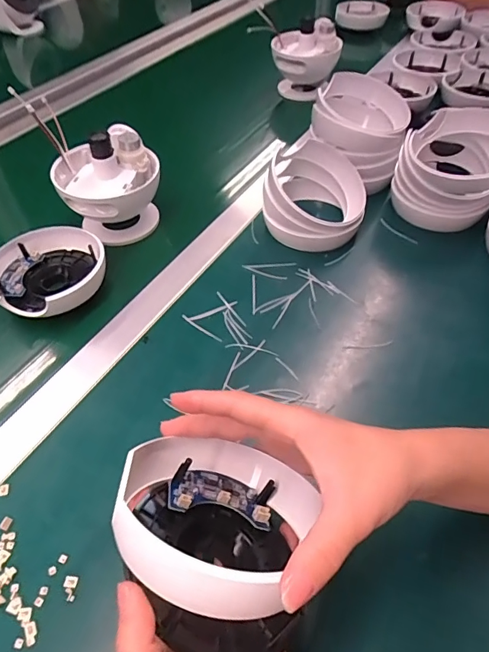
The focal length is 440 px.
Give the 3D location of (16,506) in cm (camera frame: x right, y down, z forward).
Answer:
(-16.7, 13.3, 32.3)

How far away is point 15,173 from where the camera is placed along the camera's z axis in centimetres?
77.5

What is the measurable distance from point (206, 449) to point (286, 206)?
289 millimetres

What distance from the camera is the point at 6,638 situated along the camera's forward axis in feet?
0.891

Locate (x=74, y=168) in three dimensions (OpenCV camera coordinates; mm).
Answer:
(-199, -184, 516)

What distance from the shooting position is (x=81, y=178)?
0.500m

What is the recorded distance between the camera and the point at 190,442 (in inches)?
10.92

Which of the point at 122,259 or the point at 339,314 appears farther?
the point at 122,259

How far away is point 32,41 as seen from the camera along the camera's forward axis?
1.091 metres

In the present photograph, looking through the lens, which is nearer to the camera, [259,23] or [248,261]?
[248,261]

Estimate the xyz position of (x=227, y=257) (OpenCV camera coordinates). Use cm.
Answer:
(-2.0, -7.8, 50.3)

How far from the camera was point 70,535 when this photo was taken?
0.310m

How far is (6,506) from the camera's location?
32.4 centimetres

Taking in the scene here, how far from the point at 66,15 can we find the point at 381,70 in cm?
104.1

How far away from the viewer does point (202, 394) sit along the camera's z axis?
24.7 cm

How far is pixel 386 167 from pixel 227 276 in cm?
25.9

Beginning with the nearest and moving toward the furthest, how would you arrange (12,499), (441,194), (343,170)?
1. (12,499)
2. (441,194)
3. (343,170)

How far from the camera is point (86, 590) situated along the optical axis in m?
0.288

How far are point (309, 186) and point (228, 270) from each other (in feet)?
0.556

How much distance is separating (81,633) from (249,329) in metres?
0.265

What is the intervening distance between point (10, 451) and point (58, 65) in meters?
1.120

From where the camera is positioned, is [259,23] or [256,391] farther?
[259,23]

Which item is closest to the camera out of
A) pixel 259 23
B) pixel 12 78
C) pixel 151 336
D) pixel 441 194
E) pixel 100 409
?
pixel 100 409
